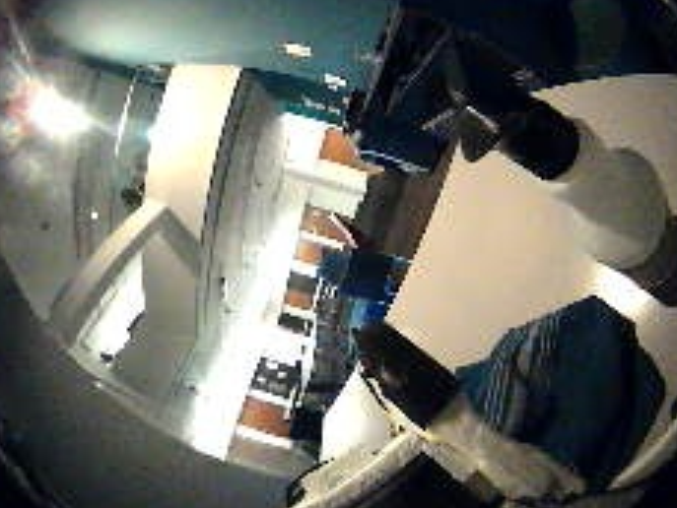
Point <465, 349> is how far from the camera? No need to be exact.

38 centimeters.

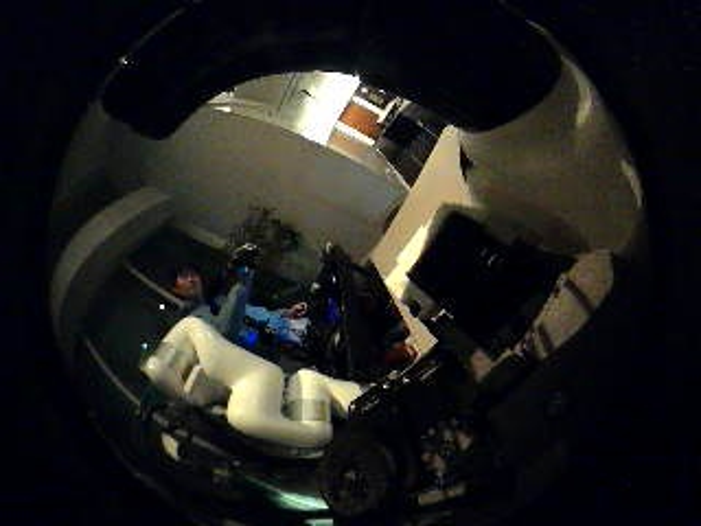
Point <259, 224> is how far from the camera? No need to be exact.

181 centimeters.

